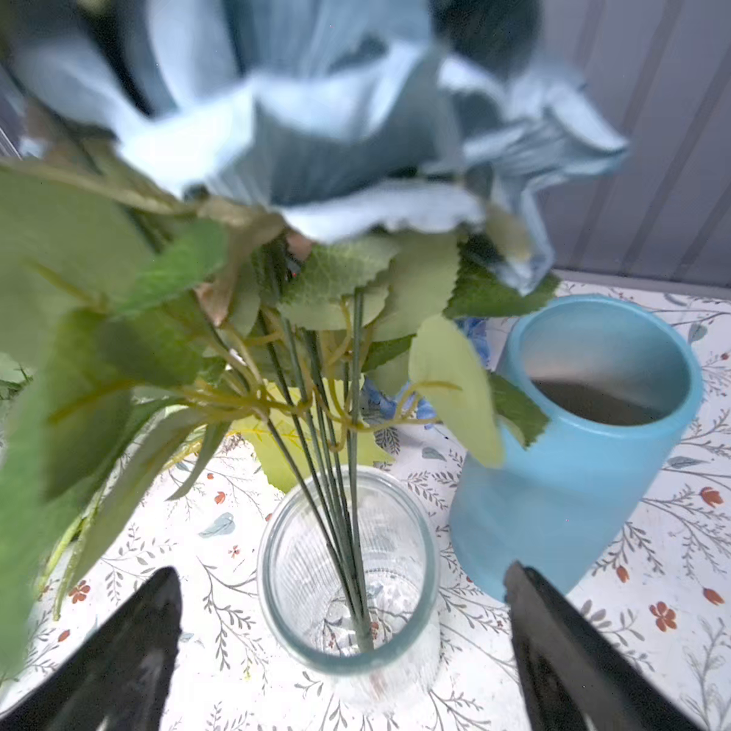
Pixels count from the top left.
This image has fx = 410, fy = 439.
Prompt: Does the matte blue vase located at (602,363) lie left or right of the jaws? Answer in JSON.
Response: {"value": "right"}

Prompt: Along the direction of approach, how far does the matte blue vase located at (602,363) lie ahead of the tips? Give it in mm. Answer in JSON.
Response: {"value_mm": 119}

